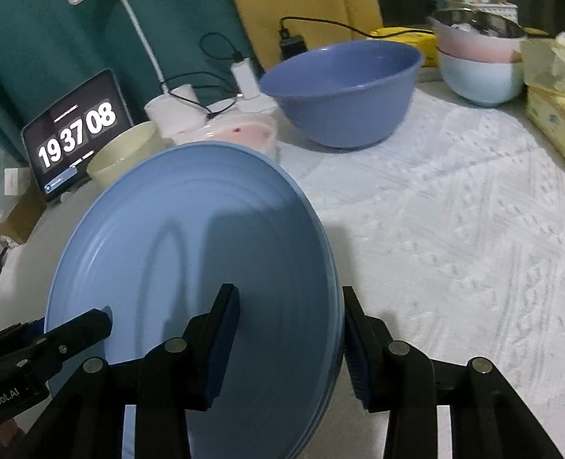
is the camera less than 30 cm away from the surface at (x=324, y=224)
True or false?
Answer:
True.
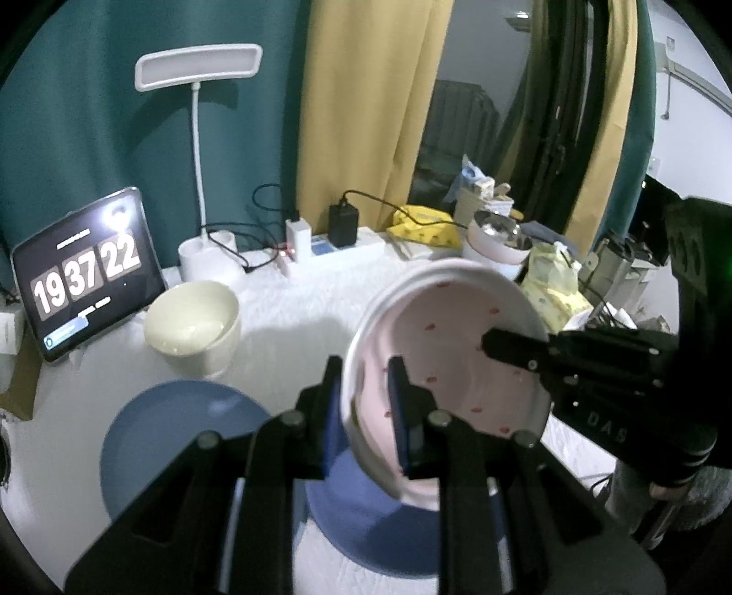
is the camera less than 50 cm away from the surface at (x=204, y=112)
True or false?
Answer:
True.
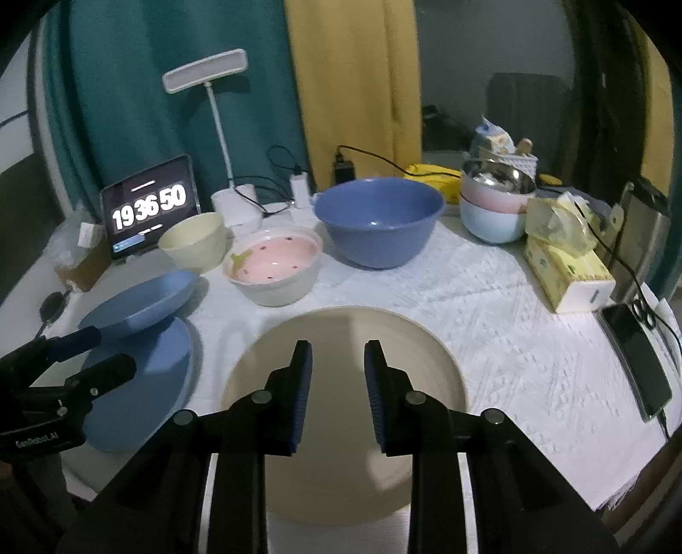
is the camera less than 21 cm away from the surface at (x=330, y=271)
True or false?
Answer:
False.
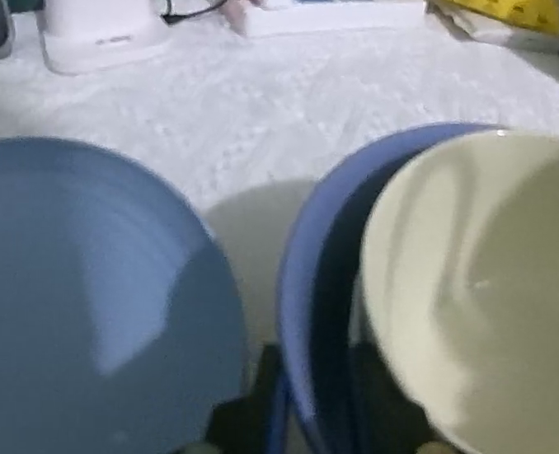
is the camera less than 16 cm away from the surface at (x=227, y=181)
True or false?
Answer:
False.
